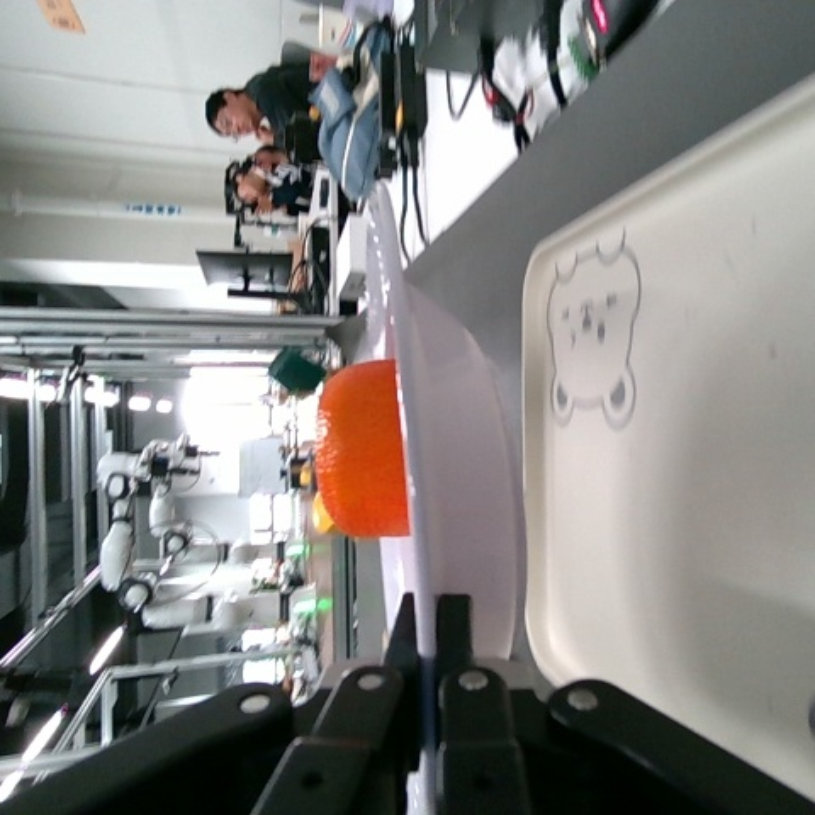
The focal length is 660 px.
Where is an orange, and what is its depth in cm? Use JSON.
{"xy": [357, 445], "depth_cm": 21.4}
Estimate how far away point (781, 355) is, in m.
0.23
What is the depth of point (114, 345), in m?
1.53
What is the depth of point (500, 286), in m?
0.51
